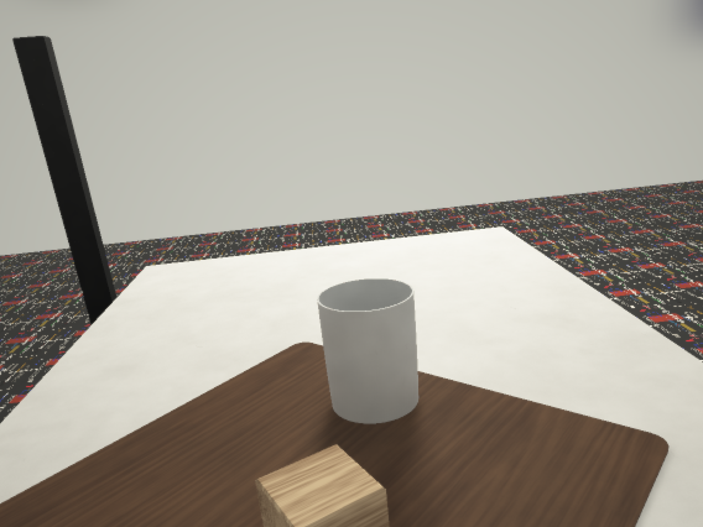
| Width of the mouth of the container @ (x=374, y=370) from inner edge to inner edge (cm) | 7.2 |
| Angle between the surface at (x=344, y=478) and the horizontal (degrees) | 0 |
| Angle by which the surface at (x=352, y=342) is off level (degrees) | 90 |
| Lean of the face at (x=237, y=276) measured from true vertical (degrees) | 90 |
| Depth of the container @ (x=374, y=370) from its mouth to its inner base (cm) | 8.9 |
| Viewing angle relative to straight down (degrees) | 73 |
